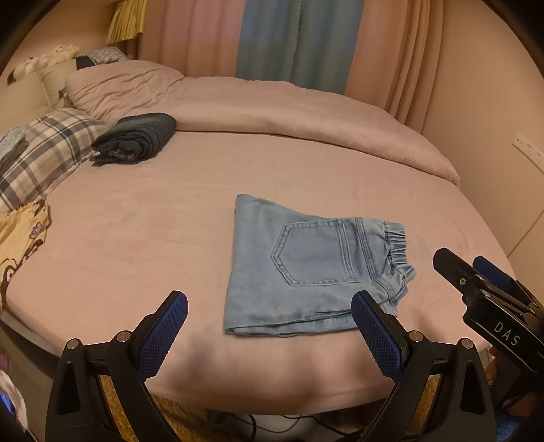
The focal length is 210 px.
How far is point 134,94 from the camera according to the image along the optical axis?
25.78 inches

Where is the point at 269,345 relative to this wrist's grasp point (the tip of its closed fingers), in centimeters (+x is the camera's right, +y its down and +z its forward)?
(-0.1, 8.9, 7.9)

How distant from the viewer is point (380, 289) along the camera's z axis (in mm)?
229

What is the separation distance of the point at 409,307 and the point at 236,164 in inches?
18.31

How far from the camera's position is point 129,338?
65mm

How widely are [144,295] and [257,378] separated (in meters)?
0.171

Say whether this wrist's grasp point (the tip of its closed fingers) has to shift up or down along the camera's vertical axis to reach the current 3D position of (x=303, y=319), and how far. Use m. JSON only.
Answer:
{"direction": "down", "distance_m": 0.058}

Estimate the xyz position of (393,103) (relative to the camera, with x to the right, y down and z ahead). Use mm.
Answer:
(927, -972, 1161)

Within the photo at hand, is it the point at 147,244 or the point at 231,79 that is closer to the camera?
the point at 147,244

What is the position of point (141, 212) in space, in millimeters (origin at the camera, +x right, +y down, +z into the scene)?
(-235, -38, 331)

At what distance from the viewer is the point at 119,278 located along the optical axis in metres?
0.234

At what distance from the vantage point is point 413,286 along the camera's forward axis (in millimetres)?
282

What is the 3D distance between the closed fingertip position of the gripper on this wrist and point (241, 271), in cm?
12.0

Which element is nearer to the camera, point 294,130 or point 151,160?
point 151,160

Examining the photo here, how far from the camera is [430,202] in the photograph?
504mm

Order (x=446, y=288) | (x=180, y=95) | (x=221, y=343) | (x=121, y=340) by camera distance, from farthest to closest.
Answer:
1. (x=180, y=95)
2. (x=446, y=288)
3. (x=221, y=343)
4. (x=121, y=340)

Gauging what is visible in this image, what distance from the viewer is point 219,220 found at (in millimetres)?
339

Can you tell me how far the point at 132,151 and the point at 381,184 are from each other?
0.677 meters

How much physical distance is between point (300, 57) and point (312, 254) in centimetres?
138.2

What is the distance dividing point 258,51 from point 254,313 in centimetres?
151.3

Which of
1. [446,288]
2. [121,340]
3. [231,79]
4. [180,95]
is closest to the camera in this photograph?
[121,340]

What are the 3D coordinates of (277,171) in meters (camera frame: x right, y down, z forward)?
(0.017, -0.143, 0.478)

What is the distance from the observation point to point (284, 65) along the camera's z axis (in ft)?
3.460

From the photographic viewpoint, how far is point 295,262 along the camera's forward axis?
0.266m

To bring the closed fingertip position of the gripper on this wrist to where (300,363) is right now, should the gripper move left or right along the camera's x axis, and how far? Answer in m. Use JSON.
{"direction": "right", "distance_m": 0.033}

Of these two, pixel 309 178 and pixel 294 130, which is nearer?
pixel 309 178

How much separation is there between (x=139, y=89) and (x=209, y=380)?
3.729 feet
